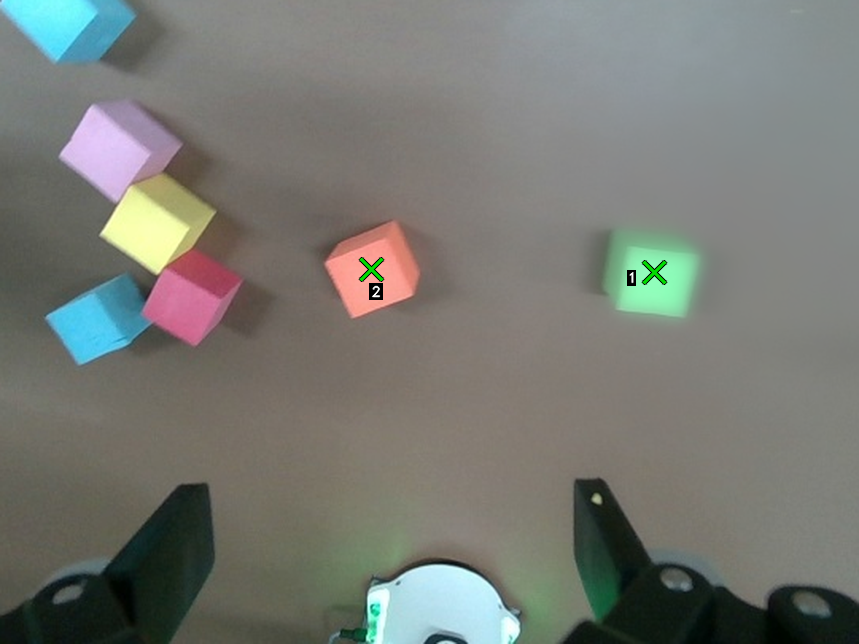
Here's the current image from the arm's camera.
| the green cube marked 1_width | 0.08 m |
